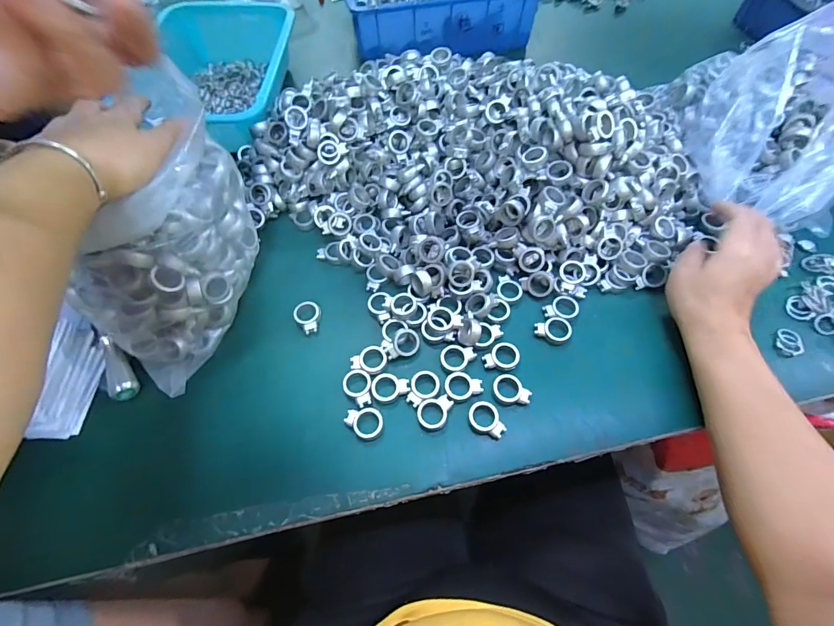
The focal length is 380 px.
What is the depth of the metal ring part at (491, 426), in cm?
33.3
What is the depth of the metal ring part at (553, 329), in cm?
37.2
